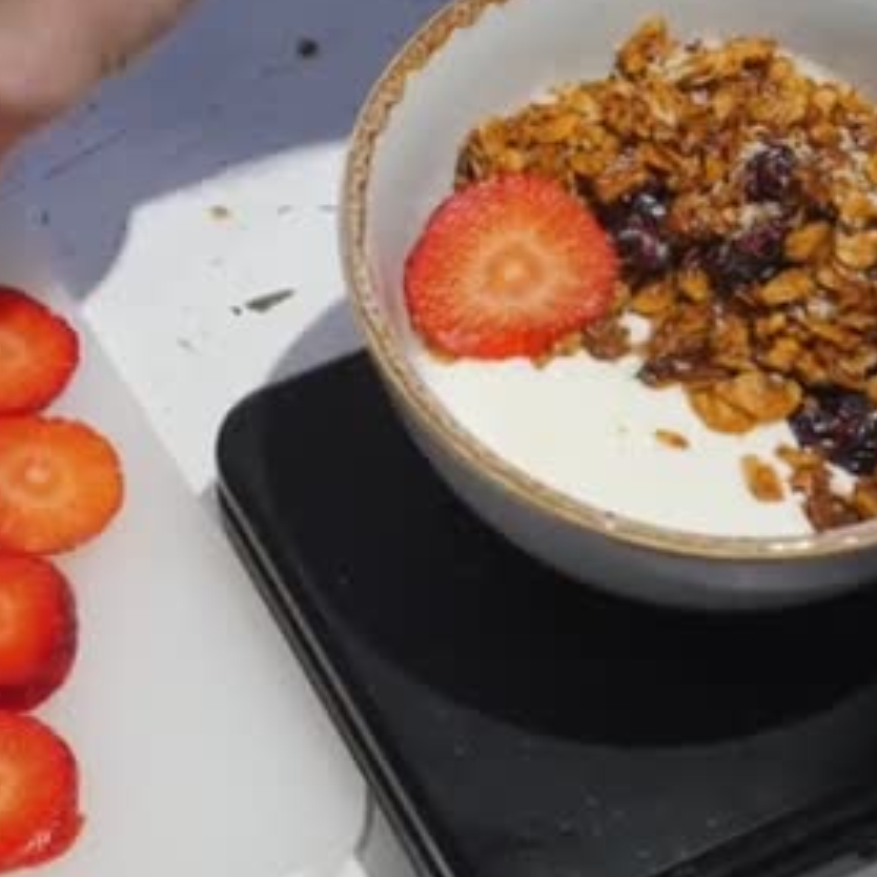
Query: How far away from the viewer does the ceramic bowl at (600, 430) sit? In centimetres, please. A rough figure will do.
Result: 61 cm
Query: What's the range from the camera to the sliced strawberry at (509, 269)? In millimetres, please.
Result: 608 mm
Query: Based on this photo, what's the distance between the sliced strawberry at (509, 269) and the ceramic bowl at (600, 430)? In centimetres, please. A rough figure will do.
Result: 3 cm
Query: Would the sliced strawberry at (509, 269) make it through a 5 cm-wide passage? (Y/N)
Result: Y
